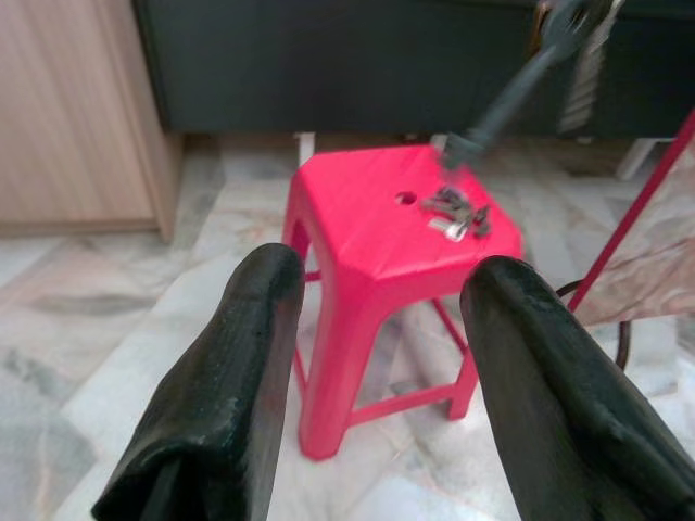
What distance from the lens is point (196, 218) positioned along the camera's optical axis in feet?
3.904

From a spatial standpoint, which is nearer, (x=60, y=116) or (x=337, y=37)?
(x=60, y=116)

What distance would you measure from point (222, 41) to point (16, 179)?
514 mm

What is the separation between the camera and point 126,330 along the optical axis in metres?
0.928

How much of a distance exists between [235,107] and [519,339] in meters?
1.081

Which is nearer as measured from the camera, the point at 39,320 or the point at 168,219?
the point at 39,320

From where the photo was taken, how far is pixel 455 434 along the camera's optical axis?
32.87 inches

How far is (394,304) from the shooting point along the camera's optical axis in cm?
53.1

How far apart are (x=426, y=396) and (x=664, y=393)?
0.597 meters

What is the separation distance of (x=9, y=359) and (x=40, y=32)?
610 millimetres

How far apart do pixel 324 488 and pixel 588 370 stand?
2.576 feet

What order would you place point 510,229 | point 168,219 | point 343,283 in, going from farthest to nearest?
point 168,219 > point 510,229 > point 343,283

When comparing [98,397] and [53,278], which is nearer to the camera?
[98,397]

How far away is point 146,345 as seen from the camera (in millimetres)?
910

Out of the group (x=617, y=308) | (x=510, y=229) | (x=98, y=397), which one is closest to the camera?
(x=510, y=229)

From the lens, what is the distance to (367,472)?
0.774 meters

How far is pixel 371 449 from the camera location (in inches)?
31.53

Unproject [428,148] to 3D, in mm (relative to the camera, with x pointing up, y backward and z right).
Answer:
(182, -703, 127)

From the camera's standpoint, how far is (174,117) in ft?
3.395

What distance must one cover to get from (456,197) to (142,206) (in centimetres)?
74.6

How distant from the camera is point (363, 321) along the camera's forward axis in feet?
1.755

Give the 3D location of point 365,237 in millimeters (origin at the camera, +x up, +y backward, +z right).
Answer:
(29, -537, 20)

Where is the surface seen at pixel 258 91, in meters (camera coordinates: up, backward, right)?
(0.396, -1.021, -0.210)
